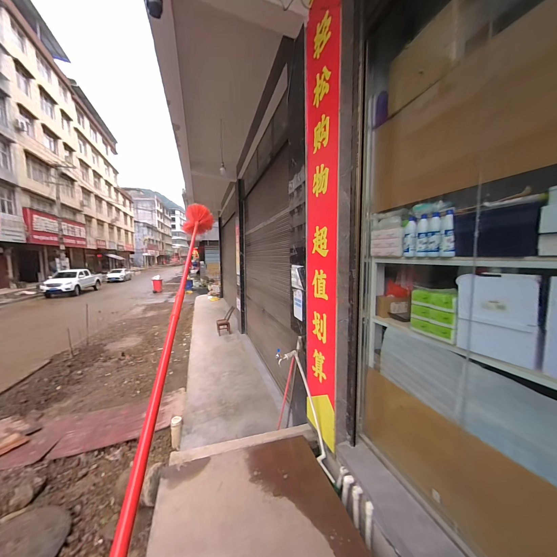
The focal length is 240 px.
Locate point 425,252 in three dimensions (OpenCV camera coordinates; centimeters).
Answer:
(78.8, -14.1, 127.0)

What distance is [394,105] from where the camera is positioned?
1495mm

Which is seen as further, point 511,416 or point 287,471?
point 287,471

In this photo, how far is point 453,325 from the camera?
1119 mm

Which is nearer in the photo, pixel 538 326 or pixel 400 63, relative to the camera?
pixel 538 326

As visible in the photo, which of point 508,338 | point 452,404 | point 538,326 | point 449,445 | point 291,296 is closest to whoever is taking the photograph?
point 538,326

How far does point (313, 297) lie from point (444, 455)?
121.7 cm

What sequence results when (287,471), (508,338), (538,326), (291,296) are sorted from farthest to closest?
(291,296), (287,471), (508,338), (538,326)

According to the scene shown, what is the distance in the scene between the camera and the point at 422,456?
141.8 cm

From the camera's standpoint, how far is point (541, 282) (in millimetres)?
854

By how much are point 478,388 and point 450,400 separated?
0.236m

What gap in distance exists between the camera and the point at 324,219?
5.812 feet

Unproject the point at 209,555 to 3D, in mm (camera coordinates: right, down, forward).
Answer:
(-344, 1388, 1184)

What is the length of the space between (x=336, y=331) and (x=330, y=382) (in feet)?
1.314

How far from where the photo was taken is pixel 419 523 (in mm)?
1154

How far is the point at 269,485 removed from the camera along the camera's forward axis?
1.540 meters

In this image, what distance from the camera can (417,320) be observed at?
1321mm

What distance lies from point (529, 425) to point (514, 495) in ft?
1.806

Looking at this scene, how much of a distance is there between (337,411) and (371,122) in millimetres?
2072

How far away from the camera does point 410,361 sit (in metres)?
1.359

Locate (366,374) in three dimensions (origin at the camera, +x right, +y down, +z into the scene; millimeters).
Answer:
(636, 690, 1701)

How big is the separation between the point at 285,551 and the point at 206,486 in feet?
1.903
